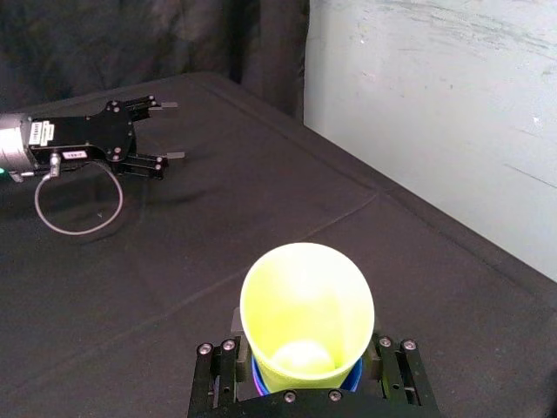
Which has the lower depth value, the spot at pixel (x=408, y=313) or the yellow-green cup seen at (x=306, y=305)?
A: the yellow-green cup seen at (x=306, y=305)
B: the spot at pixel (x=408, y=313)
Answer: A
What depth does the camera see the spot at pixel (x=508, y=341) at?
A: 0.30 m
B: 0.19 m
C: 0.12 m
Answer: A
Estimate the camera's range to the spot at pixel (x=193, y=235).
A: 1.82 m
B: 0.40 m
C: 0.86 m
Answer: B
